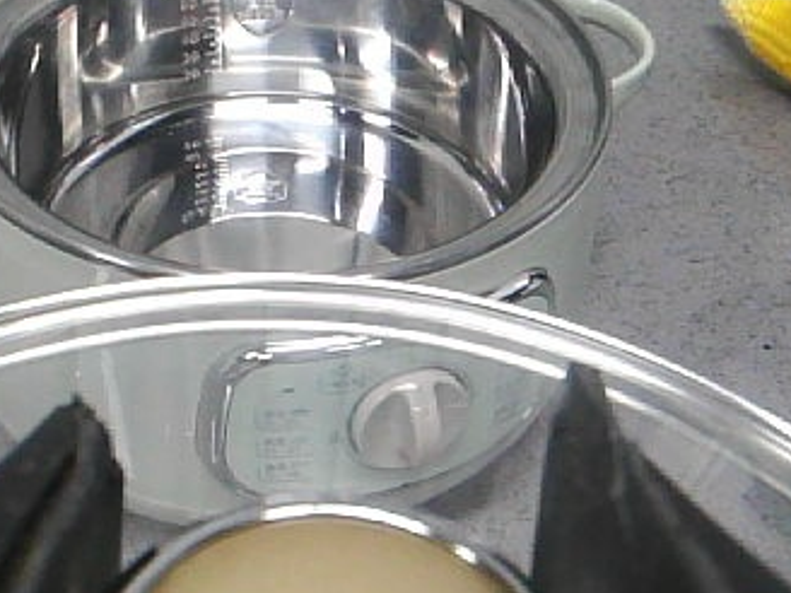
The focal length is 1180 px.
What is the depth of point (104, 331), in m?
0.199
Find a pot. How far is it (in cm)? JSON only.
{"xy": [232, 90], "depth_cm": 51.4}
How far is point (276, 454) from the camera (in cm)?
32.6
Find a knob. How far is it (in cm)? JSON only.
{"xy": [408, 420], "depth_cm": 32.9}
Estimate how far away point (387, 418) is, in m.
0.327
